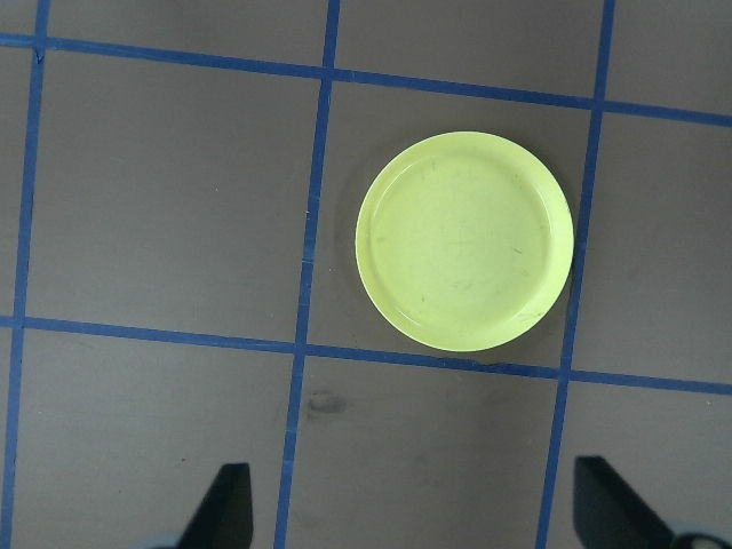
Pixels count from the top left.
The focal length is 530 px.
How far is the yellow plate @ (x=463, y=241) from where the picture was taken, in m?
roughly 0.460 m
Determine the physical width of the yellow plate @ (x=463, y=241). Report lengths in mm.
roughly 186 mm
